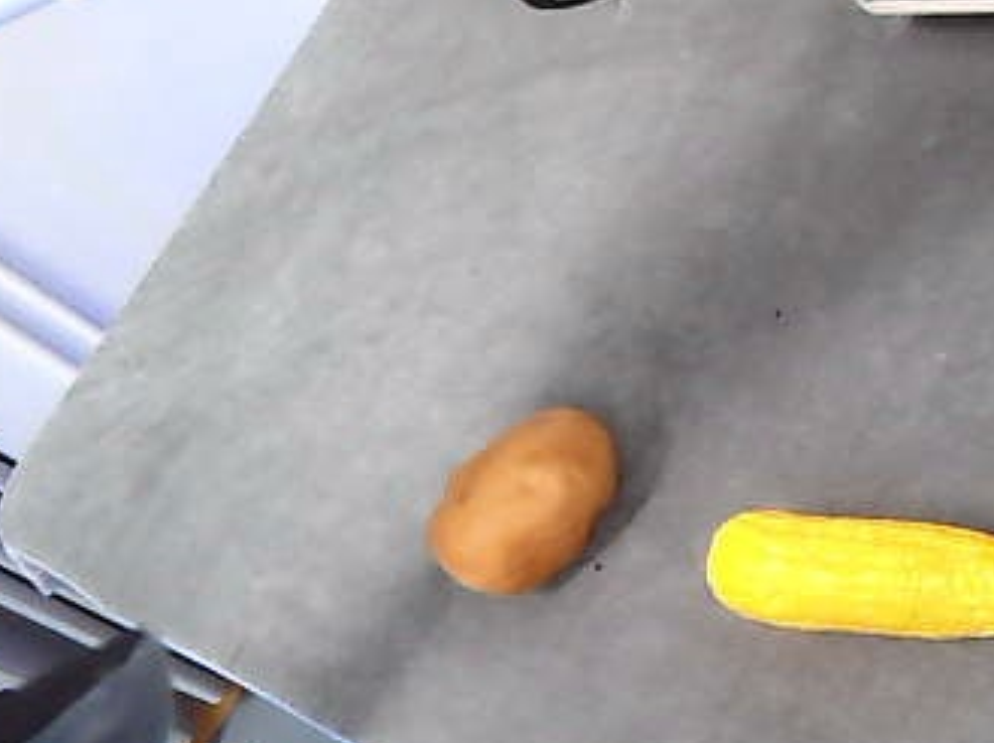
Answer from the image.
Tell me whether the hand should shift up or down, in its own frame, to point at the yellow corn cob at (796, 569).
Move down.
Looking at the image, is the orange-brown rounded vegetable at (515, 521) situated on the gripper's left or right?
It's left for the orange-brown rounded vegetable at (515, 521).
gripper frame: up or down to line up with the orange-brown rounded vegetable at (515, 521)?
Move down.
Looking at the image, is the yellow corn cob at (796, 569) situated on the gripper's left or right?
It's right for the yellow corn cob at (796, 569).
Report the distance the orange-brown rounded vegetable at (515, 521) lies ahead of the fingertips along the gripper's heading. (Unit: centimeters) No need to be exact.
I'd say 40 centimeters.
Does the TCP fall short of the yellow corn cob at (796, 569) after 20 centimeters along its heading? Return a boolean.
true
